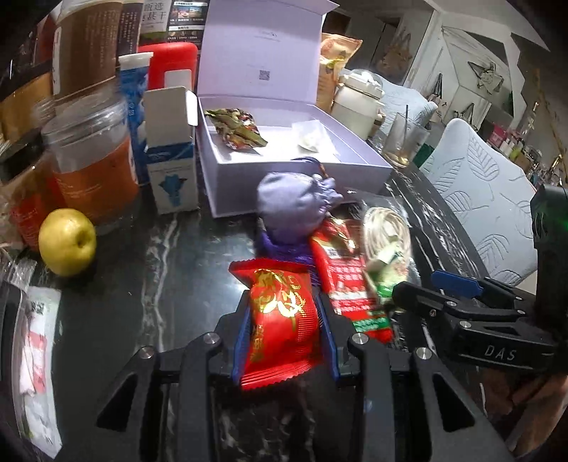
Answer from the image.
Query: Is it the case that the spot at pixel column 422, row 215 lies farther from the camera than the spot at pixel column 255, row 418? Return a boolean.
Result: True
Query: Is it the case that the spot at pixel column 362, row 144 lies farther from the camera than the spot at pixel column 226, row 171? Return a boolean.
Result: True
Query: Is it the case that the spot at pixel column 288, row 322 lies farther from the camera than the spot at pixel column 314, row 216? Return a boolean.
Result: False
Query: What's the distance to the spot at pixel column 216, row 336 from the camera position?
Result: The spot at pixel column 216, row 336 sits about 7.7 centimetres away.
Query: distance the spot at pixel column 216, row 336 and the spot at pixel column 314, row 216
Result: It's about 13.3 centimetres.
